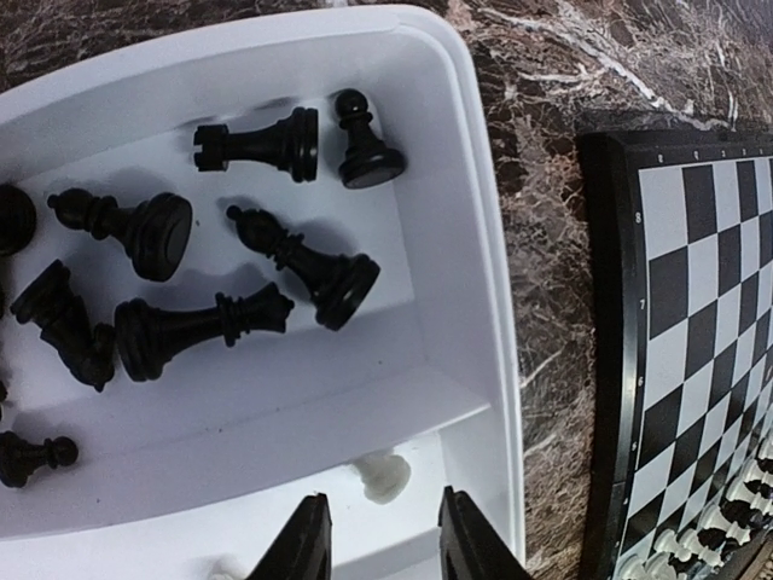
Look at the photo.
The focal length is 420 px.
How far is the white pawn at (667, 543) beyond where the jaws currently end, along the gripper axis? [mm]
34 mm

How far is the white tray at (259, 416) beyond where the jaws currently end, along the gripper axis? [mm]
19 mm

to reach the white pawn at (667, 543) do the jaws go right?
Yes

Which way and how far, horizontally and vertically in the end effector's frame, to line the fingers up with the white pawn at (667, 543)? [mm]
Right 168 mm, down 116 mm

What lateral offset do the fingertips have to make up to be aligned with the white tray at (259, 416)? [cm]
Left 3.4 cm

